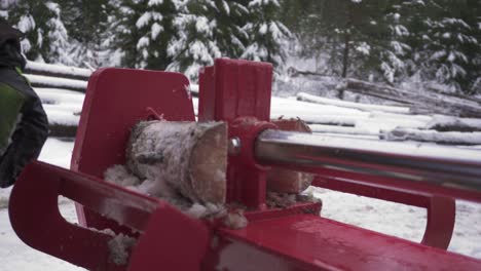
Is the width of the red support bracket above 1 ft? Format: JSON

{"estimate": false}

